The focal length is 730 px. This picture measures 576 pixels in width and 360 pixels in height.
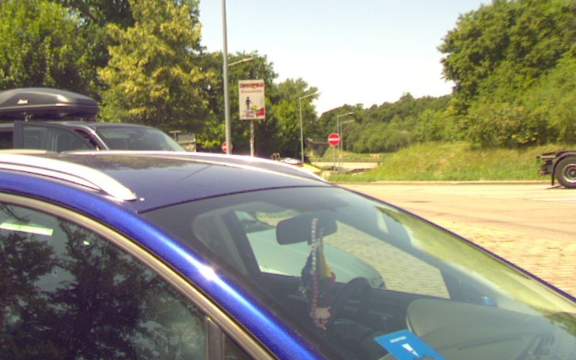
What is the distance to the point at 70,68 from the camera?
33.4 metres

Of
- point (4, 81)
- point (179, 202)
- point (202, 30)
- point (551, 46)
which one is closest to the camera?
point (179, 202)

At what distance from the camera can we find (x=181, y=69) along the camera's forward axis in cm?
2502

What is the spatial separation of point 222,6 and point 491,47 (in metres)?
27.1

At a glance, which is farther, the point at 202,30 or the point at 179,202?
the point at 202,30

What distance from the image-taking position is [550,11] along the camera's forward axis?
47.7 metres

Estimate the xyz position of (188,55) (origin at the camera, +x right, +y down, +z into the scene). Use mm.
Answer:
(-3312, -4009, 24054)

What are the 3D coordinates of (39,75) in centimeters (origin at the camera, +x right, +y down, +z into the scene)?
(-1156, -477, 3243)

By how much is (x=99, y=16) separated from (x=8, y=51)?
37.0m

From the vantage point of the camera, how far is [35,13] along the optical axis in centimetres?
3498

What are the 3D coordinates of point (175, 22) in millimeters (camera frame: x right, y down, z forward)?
(-3742, -5109, 23971)

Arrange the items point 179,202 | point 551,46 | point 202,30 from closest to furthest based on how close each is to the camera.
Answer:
point 179,202 < point 202,30 < point 551,46

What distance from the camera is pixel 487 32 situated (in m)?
49.9

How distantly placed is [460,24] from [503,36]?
478 centimetres

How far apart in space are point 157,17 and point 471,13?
33806 mm

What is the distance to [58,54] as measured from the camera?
33.3 m

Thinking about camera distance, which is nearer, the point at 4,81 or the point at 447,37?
the point at 4,81

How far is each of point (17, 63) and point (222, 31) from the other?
1131 cm

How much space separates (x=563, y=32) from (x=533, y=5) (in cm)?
291

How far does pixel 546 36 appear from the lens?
5484 cm

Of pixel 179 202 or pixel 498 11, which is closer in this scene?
pixel 179 202

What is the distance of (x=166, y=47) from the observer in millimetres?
23833

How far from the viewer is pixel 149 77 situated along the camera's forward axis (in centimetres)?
2447
